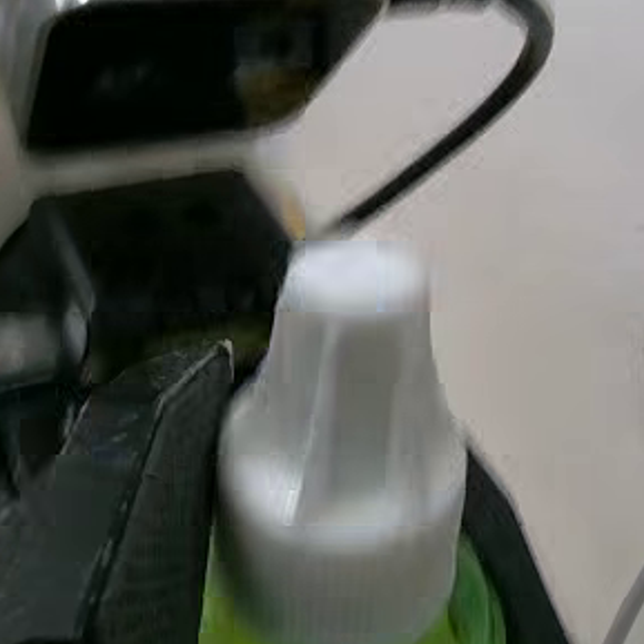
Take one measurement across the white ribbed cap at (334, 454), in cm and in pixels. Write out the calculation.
Real span ≈ 2.5 cm
Endpoints: (218, 447), (465, 463)
Apparent span = √((465 - 218)² + (463 - 447)²) = 248 px
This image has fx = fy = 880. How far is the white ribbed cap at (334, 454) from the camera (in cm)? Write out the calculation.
Depth = focal length · real span / apparent span = 880 · 2.5 / 248 = 8.9 cm
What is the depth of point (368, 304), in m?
0.08
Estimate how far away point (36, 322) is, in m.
0.14
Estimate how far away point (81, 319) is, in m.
0.13
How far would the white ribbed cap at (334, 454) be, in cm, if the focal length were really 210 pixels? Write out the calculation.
Depth = focal length · real span / apparent span = 210 · 2.5 / 248 = 2.1 cm
